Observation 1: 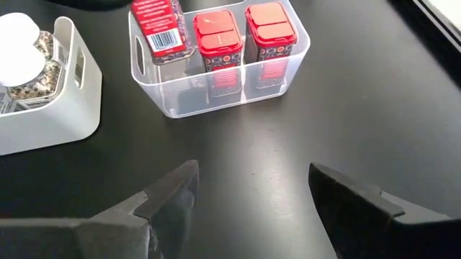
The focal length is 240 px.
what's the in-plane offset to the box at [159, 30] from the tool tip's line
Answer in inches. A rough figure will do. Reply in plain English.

For a straight-on approach to the box at [159, 30], shift the end effector 3 inches to the left and 3 inches up.

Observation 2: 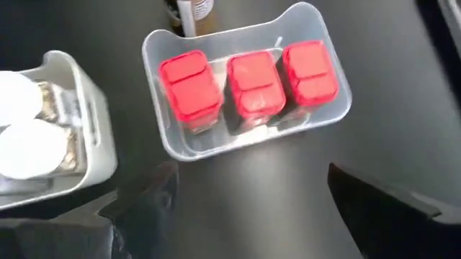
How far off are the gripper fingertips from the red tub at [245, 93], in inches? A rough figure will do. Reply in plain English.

The separation between the fingertips and the red tub at [245, 93] measures 5 inches.

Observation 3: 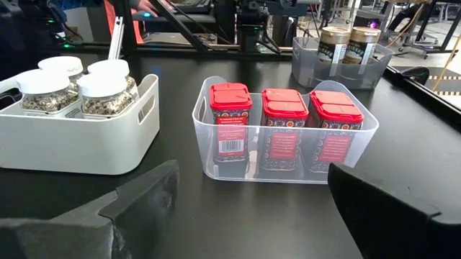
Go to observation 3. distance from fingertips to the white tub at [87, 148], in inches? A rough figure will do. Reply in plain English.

The straight-line distance between the gripper tips and the white tub at [87, 148] is 8 inches.

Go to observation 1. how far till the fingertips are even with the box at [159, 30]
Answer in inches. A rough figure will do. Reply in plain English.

Moving straight along its axis, the tool tip reaches the level of the box at [159, 30] after 6 inches.

